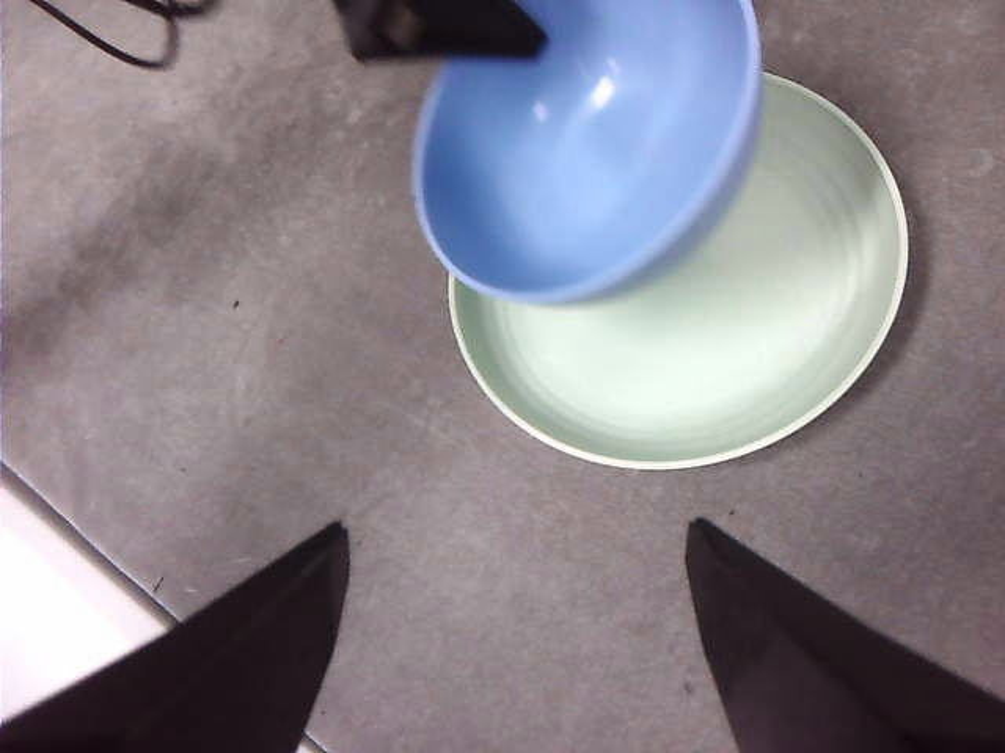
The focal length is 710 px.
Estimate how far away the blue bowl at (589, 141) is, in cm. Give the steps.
True size ~ 12.6 cm
Edges: (413, 152), (752, 152)
Apparent size = 752 - 413 = 339 px
Depth = focal length * true size / apparent size = 710 * 12.6 / 339 = 26.4 cm
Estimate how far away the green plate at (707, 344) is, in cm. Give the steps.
True size ~ 19.0 cm
Edges: (513, 422), (894, 180)
Apparent size = sqrt((894 - 513)**2 + (422 - 180)**2) = 451 px
Depth = focal length * true size / apparent size = 710 * 19.0 / 451 = 29.9 cm
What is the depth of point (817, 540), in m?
0.284
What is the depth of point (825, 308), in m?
0.309
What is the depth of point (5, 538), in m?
0.405
